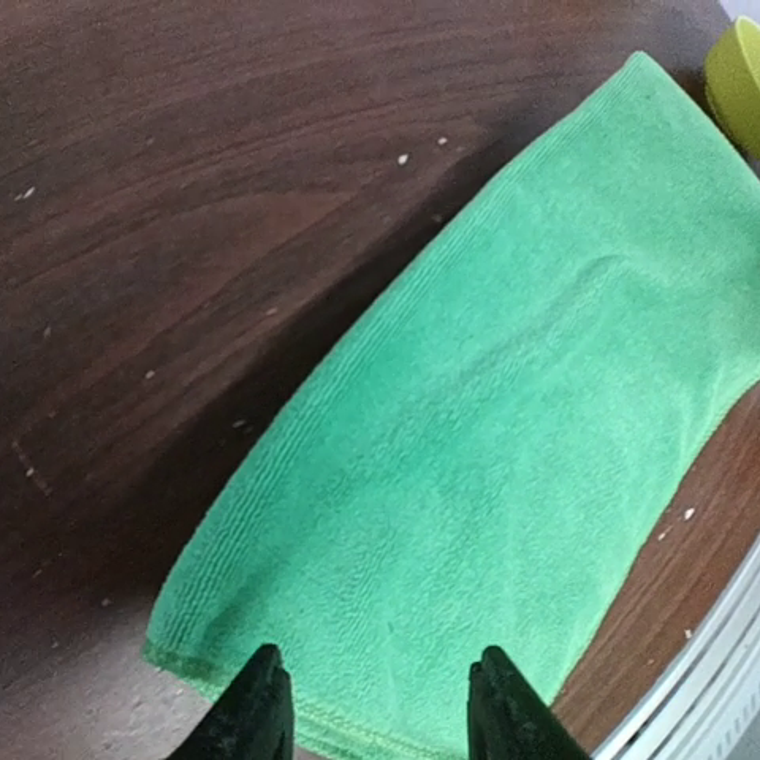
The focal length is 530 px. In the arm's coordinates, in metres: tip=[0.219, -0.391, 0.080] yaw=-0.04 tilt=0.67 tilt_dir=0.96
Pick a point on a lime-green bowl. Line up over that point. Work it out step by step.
Lime-green bowl: pixel (757, 98)
Going straight down, the gripper lands at: (297, 597)
Gap right in the image ~ 0.260 m
Gap up in the image ~ 0.254 m
Image right, in the arm's axes = (cos(yaw), sin(yaw)) = (cos(-0.04), sin(-0.04)) = (0.999, -0.040)
Image up, in the arm's axes = (-sin(yaw), cos(yaw)) = (0.040, 0.999)
Move = gap right * image right + gap up * image up = 0.260 * (0.999, -0.040) + 0.254 * (0.040, 0.999) = (0.270, 0.243) m
Goal = tip + move = (0.219, -0.391) + (0.270, 0.243) = (0.489, -0.148) m
Distance to move = sqrt(0.270**2 + 0.243**2) = 0.363 m
Lined up to begin with (within 0.02 m)? 0.363 >= 0.02, so no
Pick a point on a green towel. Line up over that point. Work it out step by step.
Green towel: pixel (458, 490)
Going straight down, the gripper lands at: (297, 597)
Gap right in the image ~ 0.055 m
Gap up in the image ~ 0.032 m
Image right, in the arm's axes = (cos(yaw), sin(yaw)) = (cos(-0.04), sin(-0.04)) = (0.999, -0.040)
Image up, in the arm's axes = (-sin(yaw), cos(yaw)) = (0.040, 0.999)
Move = gap right * image right + gap up * image up = 0.055 * (0.999, -0.040) + 0.032 * (0.040, 0.999) = (0.056, 0.030) m
Goal = tip + move = (0.219, -0.391) + (0.056, 0.030) = (0.275, -0.361) m
Distance to move = sqrt(0.056**2 + 0.030**2) = 0.064 m
Lined up to begin with (within 0.02 m)? 0.064 >= 0.02, so no
